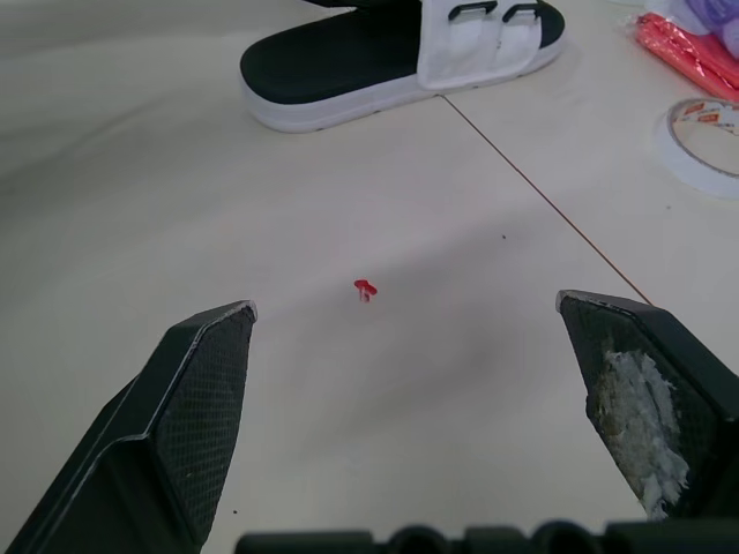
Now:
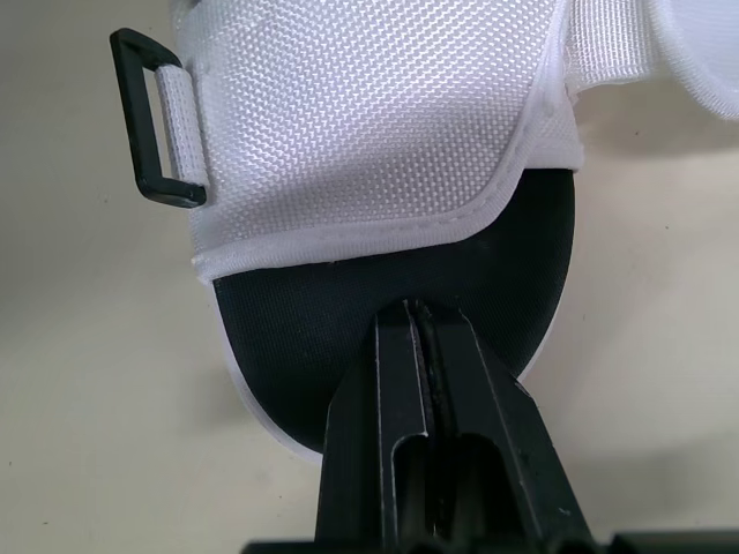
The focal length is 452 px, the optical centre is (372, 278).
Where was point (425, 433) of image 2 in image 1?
out of view
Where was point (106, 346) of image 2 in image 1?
out of view
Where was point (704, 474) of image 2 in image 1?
out of view
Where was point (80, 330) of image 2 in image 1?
out of view
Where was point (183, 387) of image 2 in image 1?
out of view
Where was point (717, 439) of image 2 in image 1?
out of view
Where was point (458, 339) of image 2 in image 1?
on the gripper
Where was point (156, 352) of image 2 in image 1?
out of view
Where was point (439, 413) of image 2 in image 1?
on the gripper
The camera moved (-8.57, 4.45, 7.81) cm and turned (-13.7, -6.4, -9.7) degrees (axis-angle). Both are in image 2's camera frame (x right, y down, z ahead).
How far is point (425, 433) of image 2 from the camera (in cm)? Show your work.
In image 1: out of view, so can't triangulate
Estimated depth ≈ 6.1 cm
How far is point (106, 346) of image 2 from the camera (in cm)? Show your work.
In image 1: out of view, so can't triangulate
Estimated depth ≈ 11.8 cm
